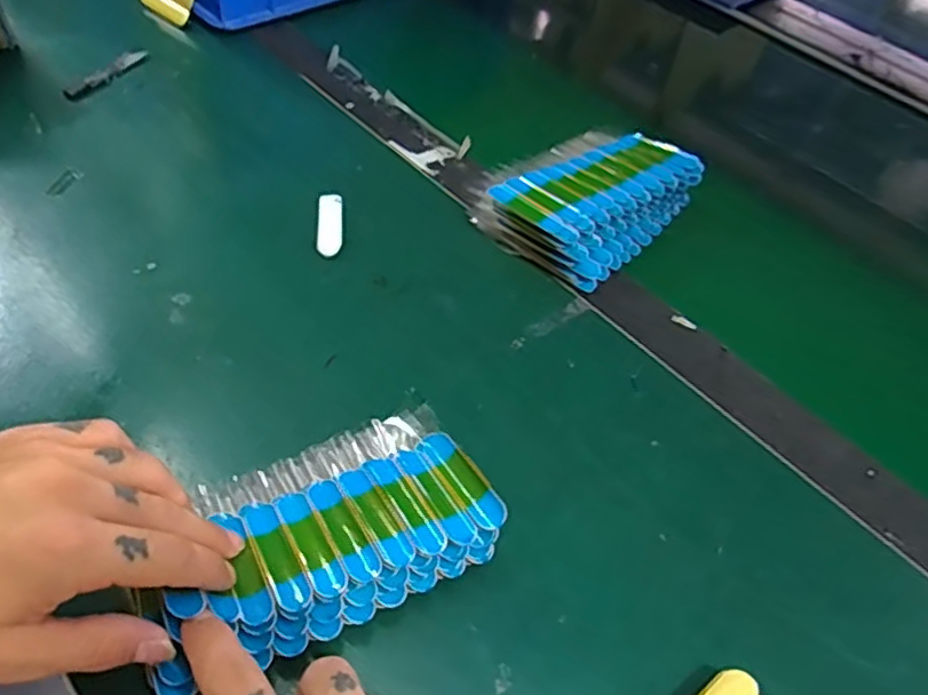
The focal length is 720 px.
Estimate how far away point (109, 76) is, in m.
0.557
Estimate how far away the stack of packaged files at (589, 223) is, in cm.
48.9
